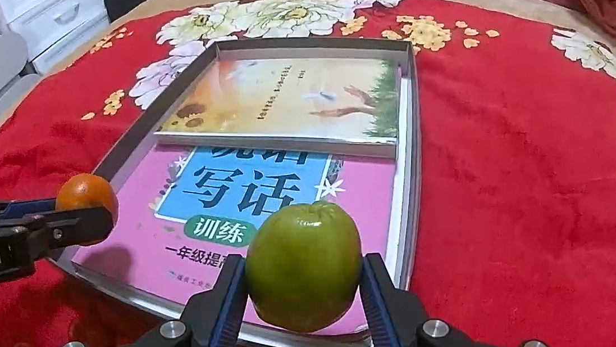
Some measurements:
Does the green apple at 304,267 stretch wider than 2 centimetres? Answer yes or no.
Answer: Yes
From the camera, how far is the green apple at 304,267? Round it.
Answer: I'd say 0.10 metres.
